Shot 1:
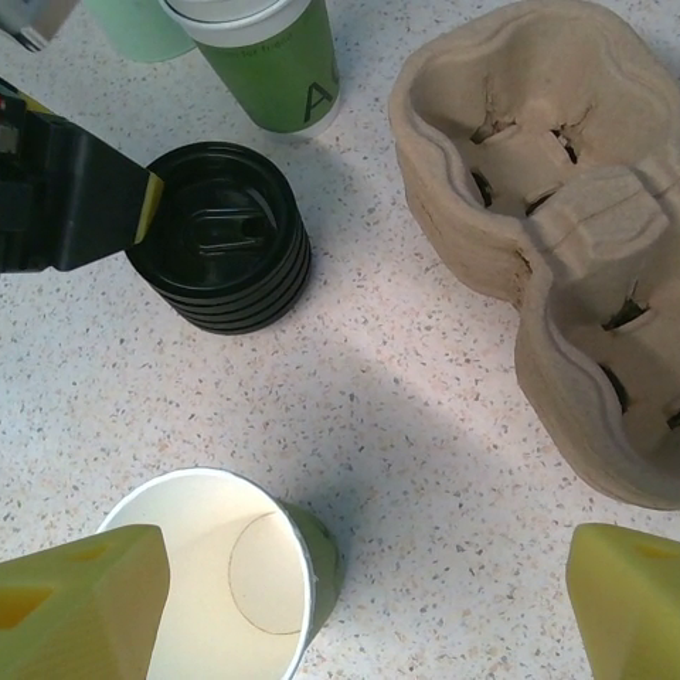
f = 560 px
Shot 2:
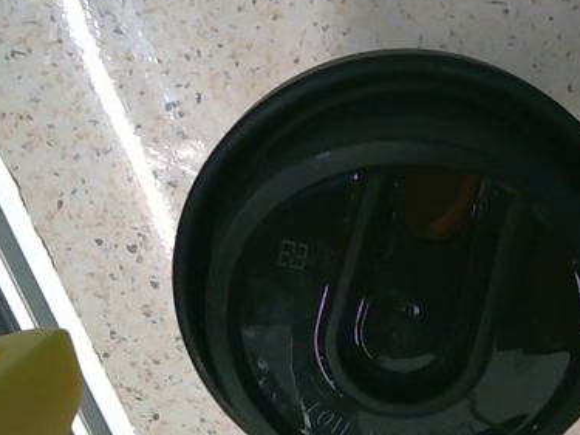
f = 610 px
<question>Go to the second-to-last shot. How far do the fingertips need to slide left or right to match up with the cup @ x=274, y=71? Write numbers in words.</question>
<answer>Left two inches</answer>
